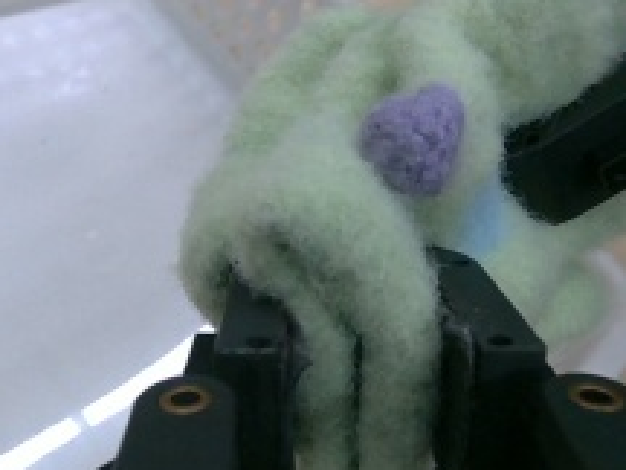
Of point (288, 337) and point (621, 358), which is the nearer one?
point (288, 337)

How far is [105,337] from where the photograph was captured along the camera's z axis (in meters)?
0.22

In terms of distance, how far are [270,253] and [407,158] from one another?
0.94 inches

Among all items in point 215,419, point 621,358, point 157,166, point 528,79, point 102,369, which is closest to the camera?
point 215,419

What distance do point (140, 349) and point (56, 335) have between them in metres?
0.03

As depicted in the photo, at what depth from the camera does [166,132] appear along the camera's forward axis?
0.919ft

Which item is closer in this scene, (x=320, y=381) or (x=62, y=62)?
(x=320, y=381)

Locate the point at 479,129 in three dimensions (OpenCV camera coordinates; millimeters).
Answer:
(27, -17, 104)

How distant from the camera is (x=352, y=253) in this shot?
3.06 inches

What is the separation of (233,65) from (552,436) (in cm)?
25.9

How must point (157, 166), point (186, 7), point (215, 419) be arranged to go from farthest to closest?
point (186, 7) → point (157, 166) → point (215, 419)

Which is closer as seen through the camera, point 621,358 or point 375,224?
point 375,224

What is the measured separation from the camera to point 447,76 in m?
0.10

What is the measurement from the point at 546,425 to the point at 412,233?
29mm

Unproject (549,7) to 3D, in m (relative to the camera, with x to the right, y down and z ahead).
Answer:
(0.039, -0.038, 0.106)

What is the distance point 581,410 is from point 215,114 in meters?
0.25

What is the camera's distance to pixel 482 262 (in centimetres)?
10.0

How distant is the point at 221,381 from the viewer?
70mm

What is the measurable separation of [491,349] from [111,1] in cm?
30.1

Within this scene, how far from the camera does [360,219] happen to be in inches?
3.06

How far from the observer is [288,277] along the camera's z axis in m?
0.08

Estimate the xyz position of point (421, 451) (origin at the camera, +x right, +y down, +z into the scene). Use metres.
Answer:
(0.015, 0.030, 0.085)

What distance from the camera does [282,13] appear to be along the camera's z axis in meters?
0.26
